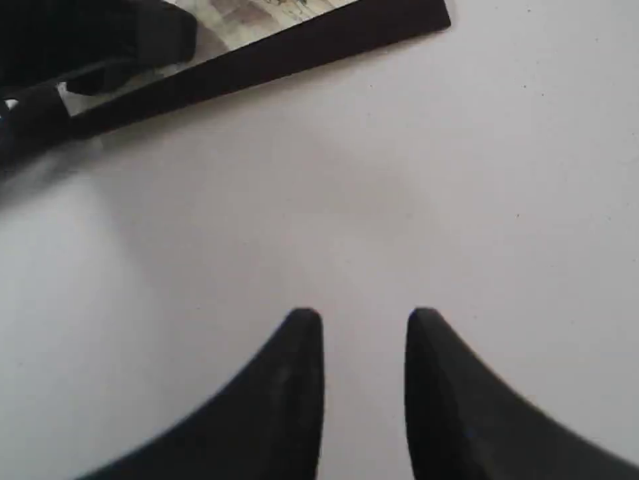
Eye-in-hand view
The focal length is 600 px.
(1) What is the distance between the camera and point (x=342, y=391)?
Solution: 0.272 metres
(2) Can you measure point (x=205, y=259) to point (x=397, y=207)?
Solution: 0.099 metres
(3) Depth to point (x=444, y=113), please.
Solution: 0.281 metres
